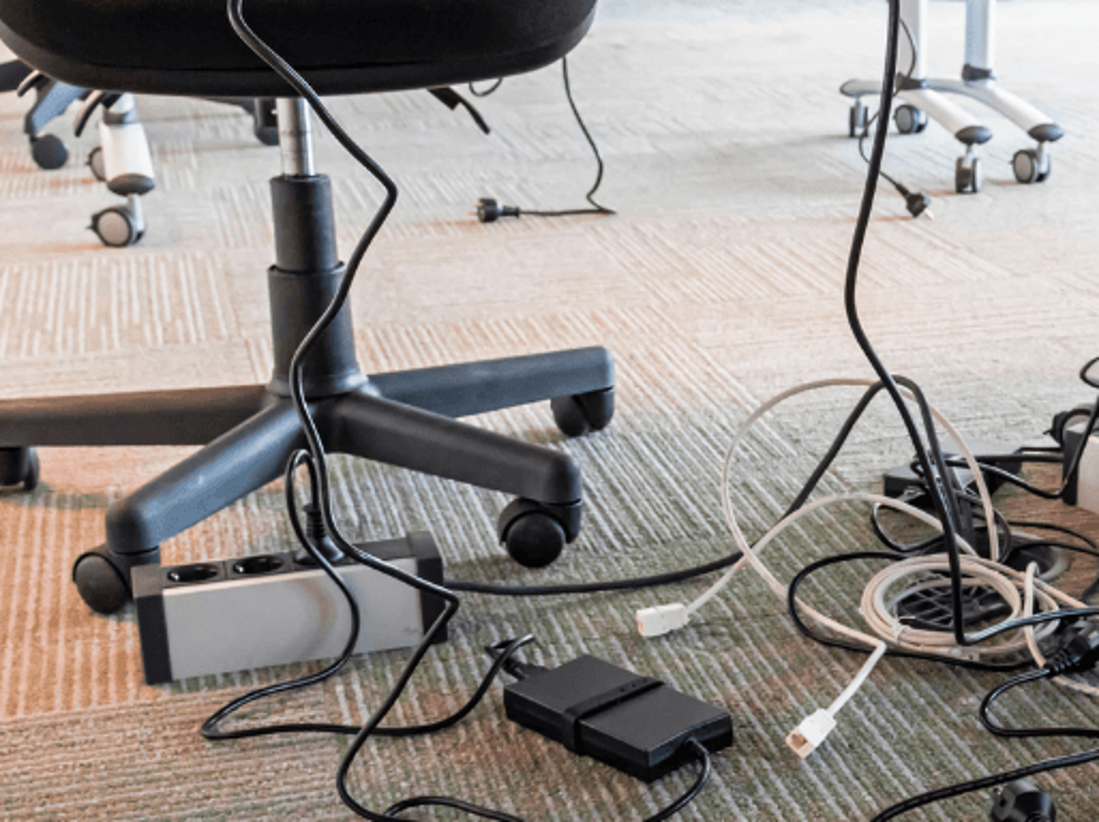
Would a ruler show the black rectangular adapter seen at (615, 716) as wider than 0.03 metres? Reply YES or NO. YES
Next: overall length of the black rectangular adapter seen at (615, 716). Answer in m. 0.17 metres
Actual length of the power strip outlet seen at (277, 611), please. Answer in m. 0.24 metres
